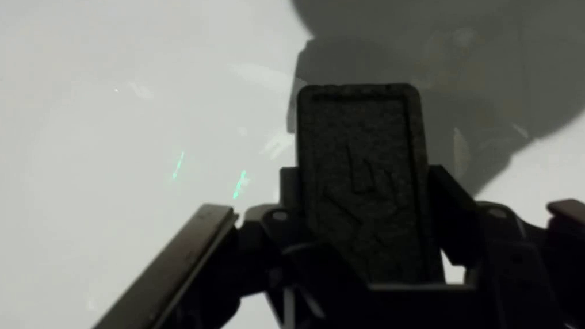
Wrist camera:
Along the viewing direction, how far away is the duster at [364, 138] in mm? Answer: 161 mm.
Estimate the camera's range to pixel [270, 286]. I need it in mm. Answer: 122 mm.
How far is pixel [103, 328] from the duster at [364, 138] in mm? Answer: 109 mm.
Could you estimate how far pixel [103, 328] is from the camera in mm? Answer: 83 mm.
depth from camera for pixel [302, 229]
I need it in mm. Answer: 116 mm.
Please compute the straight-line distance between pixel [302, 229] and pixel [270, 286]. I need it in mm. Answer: 21 mm.
